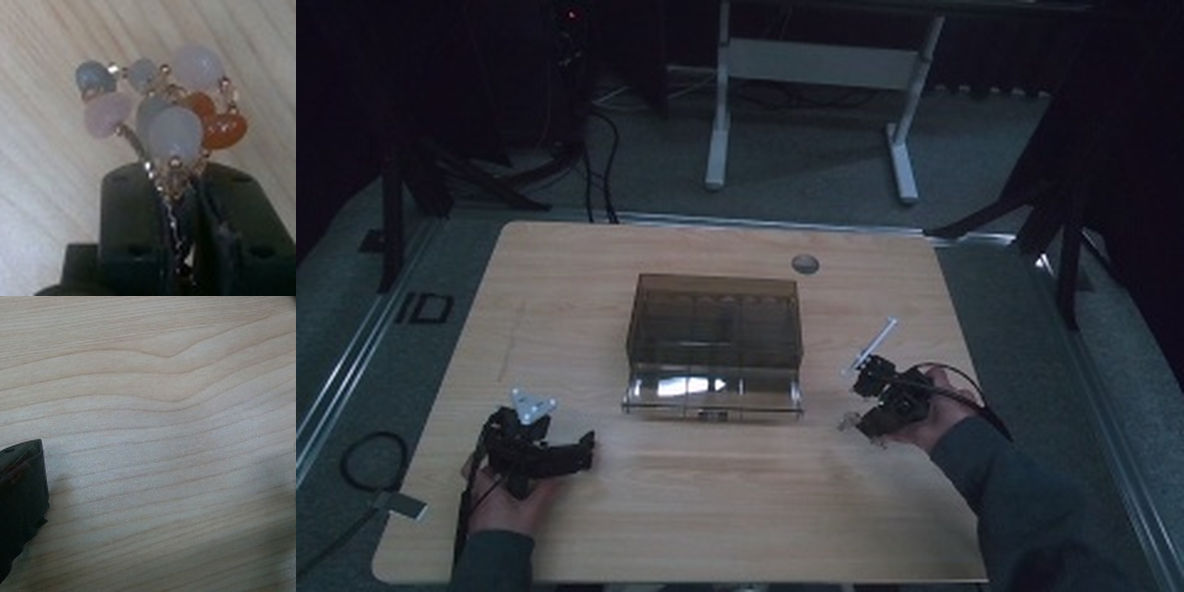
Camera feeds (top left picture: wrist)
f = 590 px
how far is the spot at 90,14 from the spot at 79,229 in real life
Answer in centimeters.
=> 6.1 cm
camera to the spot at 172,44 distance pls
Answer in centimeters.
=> 16.9 cm
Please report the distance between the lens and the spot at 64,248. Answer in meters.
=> 0.171 m
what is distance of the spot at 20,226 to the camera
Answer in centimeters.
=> 17.0 cm
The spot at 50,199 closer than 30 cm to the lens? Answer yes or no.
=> yes
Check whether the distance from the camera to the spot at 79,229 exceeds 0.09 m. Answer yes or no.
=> yes
